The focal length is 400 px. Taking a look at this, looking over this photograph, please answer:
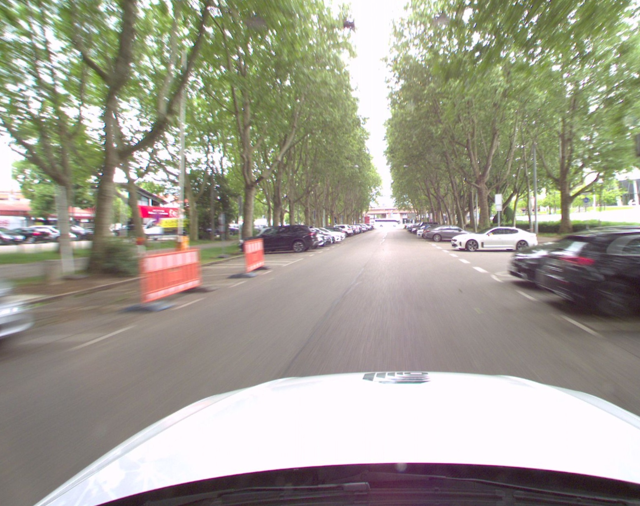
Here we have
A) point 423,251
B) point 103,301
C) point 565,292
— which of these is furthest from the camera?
point 423,251

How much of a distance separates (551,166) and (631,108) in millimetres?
37753

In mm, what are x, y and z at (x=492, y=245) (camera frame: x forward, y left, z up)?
(20765, -9589, 379)

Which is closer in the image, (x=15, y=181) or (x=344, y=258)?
(x=344, y=258)

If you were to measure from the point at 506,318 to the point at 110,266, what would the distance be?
1328 centimetres

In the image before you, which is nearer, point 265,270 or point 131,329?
point 131,329

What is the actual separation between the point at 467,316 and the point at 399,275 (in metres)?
5.11

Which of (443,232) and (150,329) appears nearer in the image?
(150,329)

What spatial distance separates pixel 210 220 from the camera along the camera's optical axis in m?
41.1

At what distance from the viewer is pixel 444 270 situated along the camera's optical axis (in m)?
12.4

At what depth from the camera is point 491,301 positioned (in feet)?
24.2

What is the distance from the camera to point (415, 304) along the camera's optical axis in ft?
23.8

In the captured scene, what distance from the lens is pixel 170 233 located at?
4381cm

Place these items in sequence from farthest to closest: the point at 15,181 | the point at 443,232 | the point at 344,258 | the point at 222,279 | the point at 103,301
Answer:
1. the point at 15,181
2. the point at 443,232
3. the point at 344,258
4. the point at 222,279
5. the point at 103,301

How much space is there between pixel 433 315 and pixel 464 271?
19.9 ft

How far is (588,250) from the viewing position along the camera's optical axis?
19.4 ft

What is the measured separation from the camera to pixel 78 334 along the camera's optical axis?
7062 mm

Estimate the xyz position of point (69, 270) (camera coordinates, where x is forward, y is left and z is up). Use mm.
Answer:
(14888, 8001, -486)

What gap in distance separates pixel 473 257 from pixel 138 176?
2357 centimetres

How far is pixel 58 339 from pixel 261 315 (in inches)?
114

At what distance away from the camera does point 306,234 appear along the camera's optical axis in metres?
24.4

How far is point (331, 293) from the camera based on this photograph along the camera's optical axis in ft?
29.9

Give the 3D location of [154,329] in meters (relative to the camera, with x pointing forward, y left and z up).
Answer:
(6.98, 2.52, -1.15)
